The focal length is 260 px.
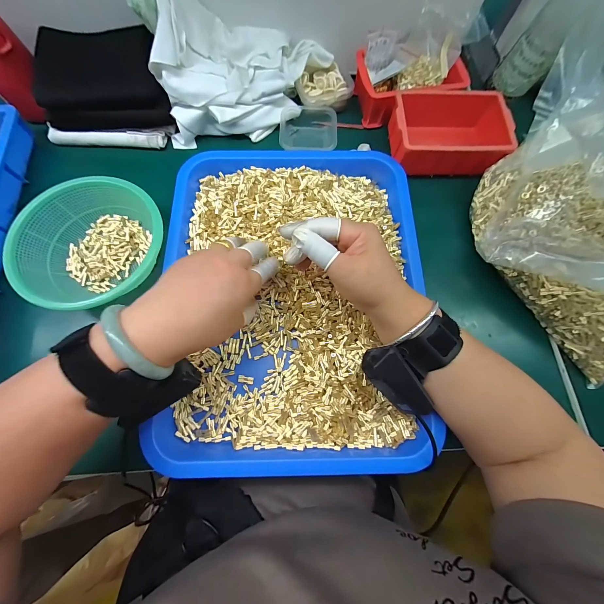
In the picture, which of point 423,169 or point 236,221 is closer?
point 236,221

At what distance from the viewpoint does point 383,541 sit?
0.205 meters

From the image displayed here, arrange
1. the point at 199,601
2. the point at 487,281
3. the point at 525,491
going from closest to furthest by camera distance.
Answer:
the point at 199,601 < the point at 525,491 < the point at 487,281

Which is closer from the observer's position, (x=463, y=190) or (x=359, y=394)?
(x=359, y=394)

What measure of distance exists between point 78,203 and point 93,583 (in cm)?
59.8

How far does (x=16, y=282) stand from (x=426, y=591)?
1.481 feet

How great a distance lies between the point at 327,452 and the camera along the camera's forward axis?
0.259m

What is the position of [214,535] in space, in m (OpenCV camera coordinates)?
(-0.092, 0.246, 0.274)

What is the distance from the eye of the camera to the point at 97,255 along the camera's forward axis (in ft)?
1.082

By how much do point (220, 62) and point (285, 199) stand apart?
227mm

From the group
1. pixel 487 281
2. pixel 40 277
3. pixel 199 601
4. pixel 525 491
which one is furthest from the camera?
pixel 487 281

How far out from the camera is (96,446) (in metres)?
0.276

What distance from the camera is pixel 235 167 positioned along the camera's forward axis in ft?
1.190

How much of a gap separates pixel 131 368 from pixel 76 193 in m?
0.287

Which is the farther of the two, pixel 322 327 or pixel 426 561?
pixel 322 327

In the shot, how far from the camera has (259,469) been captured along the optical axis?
0.820 ft

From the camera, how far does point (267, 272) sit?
0.265m

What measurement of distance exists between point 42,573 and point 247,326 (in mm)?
850

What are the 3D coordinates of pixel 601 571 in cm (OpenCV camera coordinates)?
(18.2, 16.4, 15.8)

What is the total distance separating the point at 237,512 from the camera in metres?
0.299

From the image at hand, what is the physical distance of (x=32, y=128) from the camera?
391 millimetres

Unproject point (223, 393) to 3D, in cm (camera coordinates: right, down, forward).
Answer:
(-8.7, 10.2, 29.0)

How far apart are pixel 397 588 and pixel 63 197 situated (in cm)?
49.9
